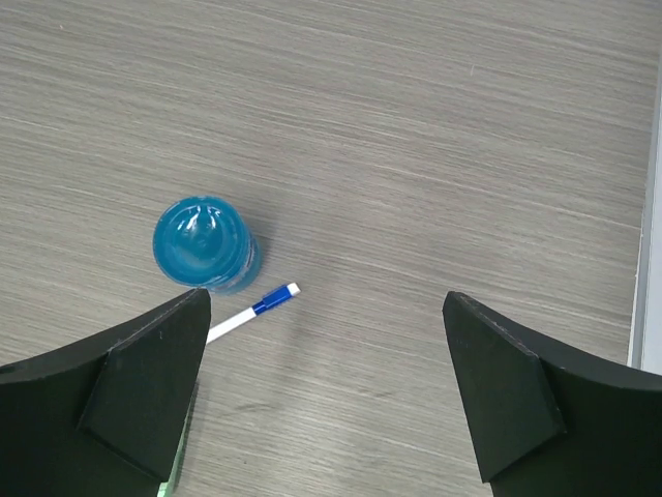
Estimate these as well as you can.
Query: Is the tape roll at pixel 205,243 more remote from the camera than the spot at 91,24?
Result: No
Query: Compute the depth of the spot at 448,473 in camera coordinates. (in cm)
Result: 31.1
Query: How much distance separates the camera from the spot at 50,288? (in cm)
Result: 33.9
Query: is the spot at 579,55 further away than 70 centimeters from cam
Result: No
Query: The spot at 562,458 — depth? (in cm)
Result: 7.2
Query: Compute the depth of the spot at 455,342 in camera coordinates. (in cm)
Result: 13.4
Query: Estimate the true distance between the spot at 579,55 and the spot at 479,243. (in cm)
Result: 22.3
Query: What is the direct line distance between the spot at 455,342 and the tape roll at pixel 205,243? (in cm)
Result: 18.9
